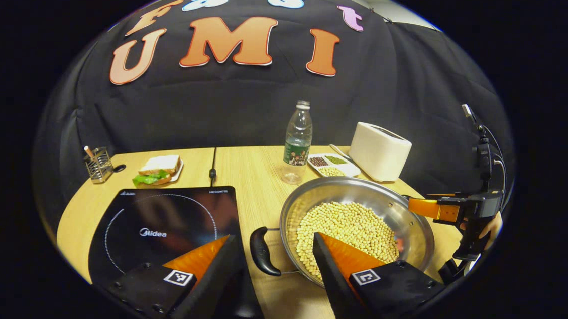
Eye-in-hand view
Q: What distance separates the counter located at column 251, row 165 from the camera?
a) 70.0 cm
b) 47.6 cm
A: b
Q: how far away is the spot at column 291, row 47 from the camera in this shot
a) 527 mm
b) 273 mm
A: a
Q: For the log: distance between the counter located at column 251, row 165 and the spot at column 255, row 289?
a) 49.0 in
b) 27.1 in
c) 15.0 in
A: c
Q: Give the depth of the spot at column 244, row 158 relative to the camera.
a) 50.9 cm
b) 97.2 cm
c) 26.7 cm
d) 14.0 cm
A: a
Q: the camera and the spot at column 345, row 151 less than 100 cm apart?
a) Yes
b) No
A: a
